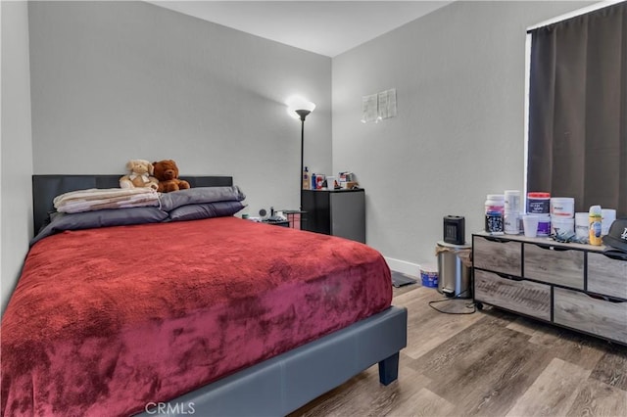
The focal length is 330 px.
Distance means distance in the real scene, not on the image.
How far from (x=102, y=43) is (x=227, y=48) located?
3.57 feet

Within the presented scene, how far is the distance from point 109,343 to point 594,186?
2.69m

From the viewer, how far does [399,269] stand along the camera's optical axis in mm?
3449

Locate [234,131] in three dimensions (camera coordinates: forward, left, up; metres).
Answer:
(3.34, 0.80, 0.78)

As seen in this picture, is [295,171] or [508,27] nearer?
[508,27]

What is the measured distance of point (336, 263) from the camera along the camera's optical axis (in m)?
1.38

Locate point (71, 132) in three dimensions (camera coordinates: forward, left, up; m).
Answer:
(2.52, 1.86, 0.58)

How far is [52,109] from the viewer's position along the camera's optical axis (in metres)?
2.45

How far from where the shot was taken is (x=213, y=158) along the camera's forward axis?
3211mm

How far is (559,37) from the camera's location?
223 centimetres

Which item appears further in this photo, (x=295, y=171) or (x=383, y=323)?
(x=295, y=171)

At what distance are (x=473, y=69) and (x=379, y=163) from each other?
124 cm

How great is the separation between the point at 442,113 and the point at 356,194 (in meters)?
1.23

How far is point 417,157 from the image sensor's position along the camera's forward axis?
3199 millimetres

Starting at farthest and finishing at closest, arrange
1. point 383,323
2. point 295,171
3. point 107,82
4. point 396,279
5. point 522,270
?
point 295,171 → point 396,279 → point 107,82 → point 522,270 → point 383,323

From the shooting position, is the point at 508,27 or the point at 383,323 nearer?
the point at 383,323

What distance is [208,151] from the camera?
3.18 metres

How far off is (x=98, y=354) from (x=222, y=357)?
0.34 meters

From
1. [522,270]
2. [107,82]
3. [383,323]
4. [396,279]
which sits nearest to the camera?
[383,323]

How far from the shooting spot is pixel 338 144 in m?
4.08

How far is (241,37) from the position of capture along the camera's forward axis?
11.0 ft

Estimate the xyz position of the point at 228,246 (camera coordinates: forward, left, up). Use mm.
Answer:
(1515, 390, -174)

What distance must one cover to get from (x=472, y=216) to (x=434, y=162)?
61cm
